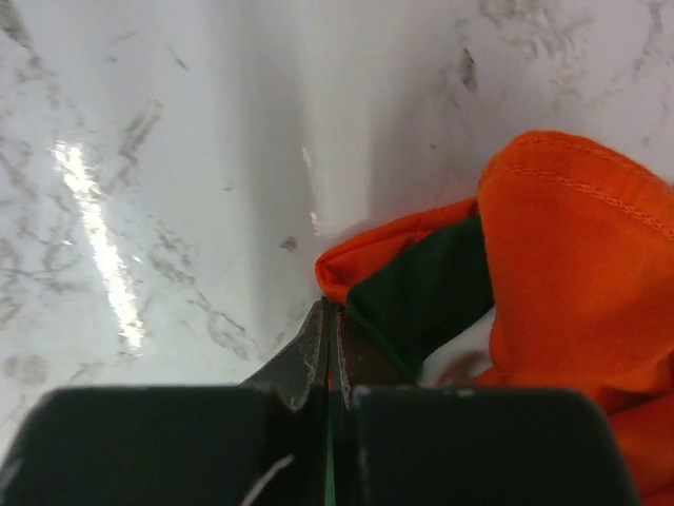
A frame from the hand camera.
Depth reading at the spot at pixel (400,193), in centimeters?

14.3 centimeters

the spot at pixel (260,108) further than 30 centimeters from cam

no

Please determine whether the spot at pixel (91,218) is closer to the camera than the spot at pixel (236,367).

yes

